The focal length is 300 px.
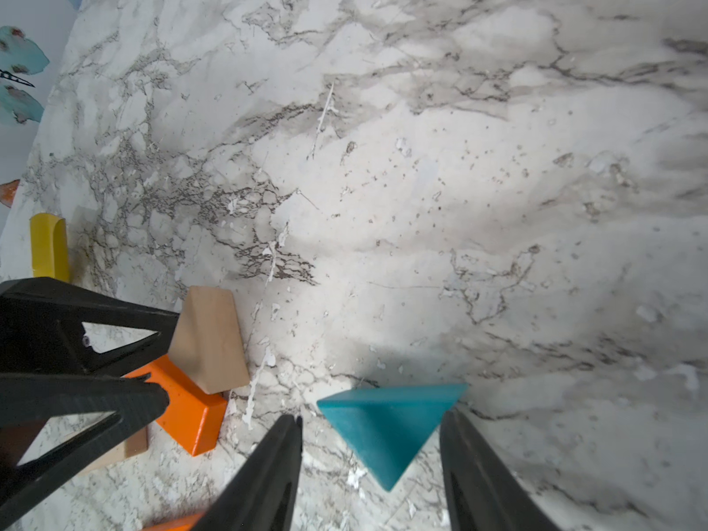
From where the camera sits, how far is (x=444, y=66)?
0.147m

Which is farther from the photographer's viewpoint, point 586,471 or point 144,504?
point 144,504

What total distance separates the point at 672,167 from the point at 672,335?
54mm

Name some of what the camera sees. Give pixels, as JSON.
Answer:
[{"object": "teal triangle", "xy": [386, 422]}]

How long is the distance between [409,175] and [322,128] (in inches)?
2.53

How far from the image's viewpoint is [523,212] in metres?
0.120

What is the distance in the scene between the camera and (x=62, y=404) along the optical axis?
4.34 inches

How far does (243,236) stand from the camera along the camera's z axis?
0.192 meters

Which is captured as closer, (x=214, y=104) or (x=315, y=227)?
(x=315, y=227)

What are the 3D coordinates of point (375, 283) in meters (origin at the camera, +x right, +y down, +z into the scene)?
(0.011, 0.008, 0.145)

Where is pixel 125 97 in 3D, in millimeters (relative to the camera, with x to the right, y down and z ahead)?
(-225, -155, 298)

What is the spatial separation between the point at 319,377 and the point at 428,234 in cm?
8.5

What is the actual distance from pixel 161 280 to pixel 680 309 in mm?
280

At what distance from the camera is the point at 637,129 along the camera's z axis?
4.23 inches

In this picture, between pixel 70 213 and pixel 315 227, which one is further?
pixel 70 213

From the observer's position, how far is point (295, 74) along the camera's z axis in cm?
19.4

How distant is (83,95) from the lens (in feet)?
1.138

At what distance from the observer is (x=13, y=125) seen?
1.415 ft
